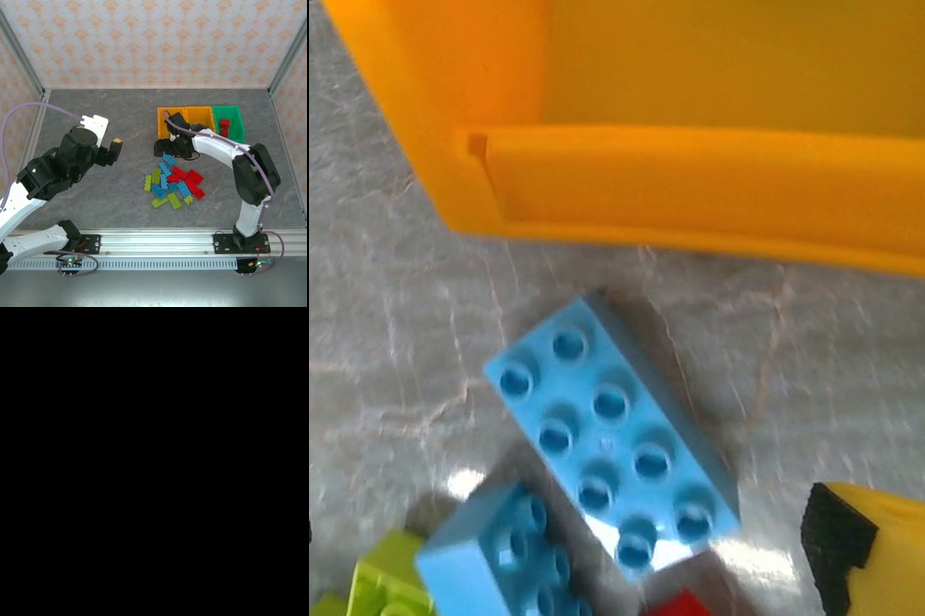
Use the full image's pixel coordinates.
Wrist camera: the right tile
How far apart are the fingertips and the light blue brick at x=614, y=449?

3.6 centimeters

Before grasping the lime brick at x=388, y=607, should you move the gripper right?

no

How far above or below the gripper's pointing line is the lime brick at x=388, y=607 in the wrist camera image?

6.8 centimeters down

